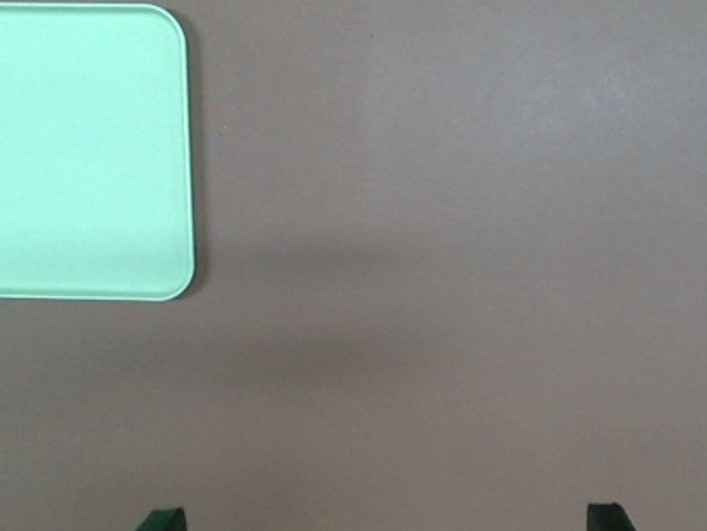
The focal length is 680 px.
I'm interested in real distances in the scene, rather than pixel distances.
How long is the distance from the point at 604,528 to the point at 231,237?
0.547 metres

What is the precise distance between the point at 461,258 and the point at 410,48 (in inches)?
7.61

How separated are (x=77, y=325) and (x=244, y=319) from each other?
0.162 m

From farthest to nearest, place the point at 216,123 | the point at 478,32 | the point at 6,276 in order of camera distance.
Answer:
the point at 6,276 > the point at 216,123 > the point at 478,32

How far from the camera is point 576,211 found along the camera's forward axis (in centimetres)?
59.8

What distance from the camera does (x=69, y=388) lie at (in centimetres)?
69.4

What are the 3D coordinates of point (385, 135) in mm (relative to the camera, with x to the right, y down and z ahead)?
(30, -117, 613)

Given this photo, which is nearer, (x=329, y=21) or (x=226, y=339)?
(x=329, y=21)

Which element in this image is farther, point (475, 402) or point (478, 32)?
point (475, 402)

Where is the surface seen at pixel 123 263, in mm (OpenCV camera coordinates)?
(-213, -1, 663)

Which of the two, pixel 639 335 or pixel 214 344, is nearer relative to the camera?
pixel 639 335

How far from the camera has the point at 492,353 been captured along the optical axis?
63.0 cm

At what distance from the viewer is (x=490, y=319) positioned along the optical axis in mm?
625

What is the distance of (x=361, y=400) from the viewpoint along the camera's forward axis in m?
0.655

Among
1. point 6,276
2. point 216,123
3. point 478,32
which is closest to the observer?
point 478,32

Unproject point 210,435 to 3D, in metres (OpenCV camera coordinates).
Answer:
(-0.138, 0.166, 0.682)

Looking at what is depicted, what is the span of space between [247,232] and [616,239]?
341mm

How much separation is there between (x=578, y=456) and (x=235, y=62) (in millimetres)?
488

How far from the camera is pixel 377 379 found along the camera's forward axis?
2.131 feet

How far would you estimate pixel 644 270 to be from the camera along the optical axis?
59.7 cm

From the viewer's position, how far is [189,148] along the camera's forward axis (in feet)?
2.101

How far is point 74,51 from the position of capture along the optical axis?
2.098 feet

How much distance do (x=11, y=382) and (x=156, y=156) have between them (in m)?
0.271
